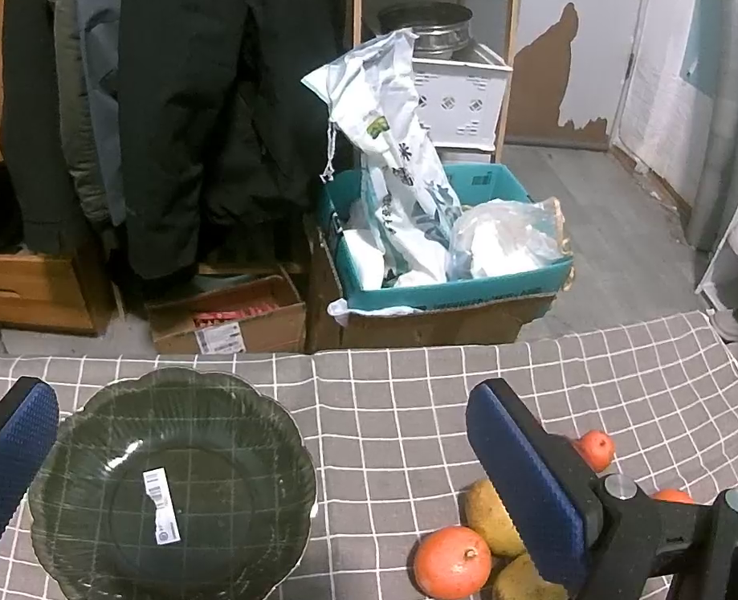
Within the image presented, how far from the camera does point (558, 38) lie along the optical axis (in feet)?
5.029

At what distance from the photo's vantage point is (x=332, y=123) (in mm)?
564

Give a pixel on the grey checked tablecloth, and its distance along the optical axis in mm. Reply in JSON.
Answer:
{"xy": [392, 379], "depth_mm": 501}

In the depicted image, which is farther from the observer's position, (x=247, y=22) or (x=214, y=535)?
(x=247, y=22)

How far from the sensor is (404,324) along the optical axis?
0.682m

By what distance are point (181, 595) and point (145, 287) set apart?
25.76 inches

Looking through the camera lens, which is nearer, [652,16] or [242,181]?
[242,181]

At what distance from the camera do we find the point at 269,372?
0.480m

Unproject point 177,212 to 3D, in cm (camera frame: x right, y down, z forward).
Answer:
(-24.8, -11.3, 60.0)

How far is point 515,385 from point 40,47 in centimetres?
69.6

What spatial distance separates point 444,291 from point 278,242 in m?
0.498

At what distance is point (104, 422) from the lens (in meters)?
0.389

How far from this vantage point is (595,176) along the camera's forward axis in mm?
1720

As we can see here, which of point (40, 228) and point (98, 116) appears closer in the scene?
point (98, 116)

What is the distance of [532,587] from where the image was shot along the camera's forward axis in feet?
1.053

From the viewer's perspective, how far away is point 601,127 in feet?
5.987

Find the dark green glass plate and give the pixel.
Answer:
(175,500)

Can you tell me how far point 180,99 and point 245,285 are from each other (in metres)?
0.450

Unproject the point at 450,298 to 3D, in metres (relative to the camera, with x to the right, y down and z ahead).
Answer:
(0.111, -0.001, 0.666)
